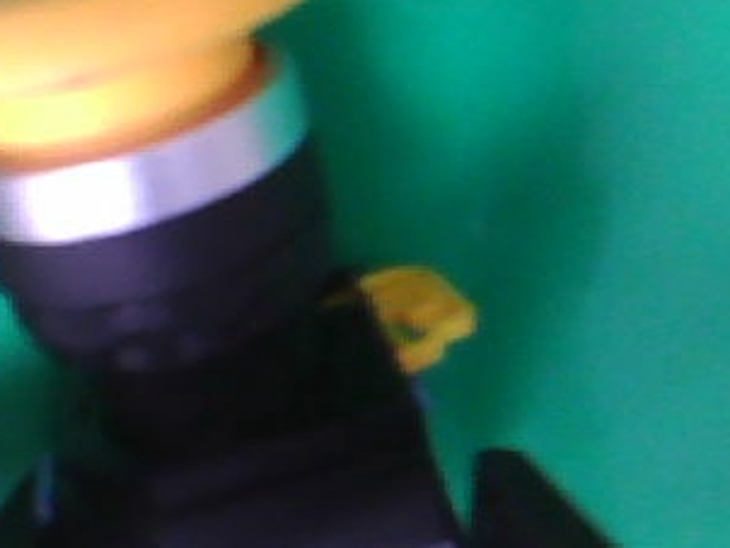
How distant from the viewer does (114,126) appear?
0.278 feet

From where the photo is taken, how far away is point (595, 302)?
0.134 meters

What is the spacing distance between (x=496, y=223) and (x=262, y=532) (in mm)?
46

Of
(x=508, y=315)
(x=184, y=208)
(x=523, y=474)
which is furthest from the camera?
(x=508, y=315)

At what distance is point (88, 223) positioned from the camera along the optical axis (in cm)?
8.5

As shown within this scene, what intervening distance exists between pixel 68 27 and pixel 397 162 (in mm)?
50

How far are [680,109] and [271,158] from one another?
0.057 metres

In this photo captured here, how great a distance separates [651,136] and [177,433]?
62 mm

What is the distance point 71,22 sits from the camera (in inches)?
3.07

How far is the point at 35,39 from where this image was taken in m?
0.078

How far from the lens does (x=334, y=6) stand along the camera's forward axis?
0.376ft

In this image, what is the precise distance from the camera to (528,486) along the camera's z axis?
108 mm

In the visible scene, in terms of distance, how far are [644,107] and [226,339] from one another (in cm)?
5.8

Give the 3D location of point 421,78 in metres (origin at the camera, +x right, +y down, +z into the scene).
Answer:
(0.006, -0.020, 0.120)

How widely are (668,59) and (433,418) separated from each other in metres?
0.046

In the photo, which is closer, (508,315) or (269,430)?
(269,430)

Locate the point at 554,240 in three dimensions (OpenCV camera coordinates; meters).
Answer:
(0.020, -0.004, 0.130)

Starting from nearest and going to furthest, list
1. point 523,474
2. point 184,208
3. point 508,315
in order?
point 184,208, point 523,474, point 508,315

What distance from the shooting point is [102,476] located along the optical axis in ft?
0.329

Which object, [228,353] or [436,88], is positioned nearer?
[228,353]

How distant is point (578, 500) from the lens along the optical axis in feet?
0.469

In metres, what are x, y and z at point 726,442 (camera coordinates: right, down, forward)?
(0.042, 0.020, 0.145)
